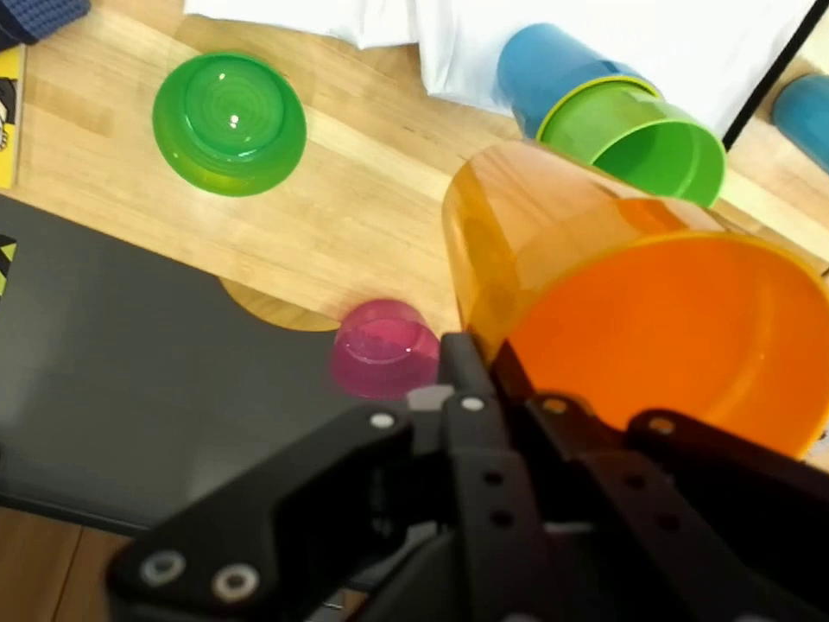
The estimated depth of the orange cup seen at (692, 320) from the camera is 208 mm.
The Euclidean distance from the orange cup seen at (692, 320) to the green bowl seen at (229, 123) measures 425 mm.
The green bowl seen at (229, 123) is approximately 118 mm in width.
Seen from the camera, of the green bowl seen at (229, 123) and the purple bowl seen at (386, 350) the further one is the purple bowl.
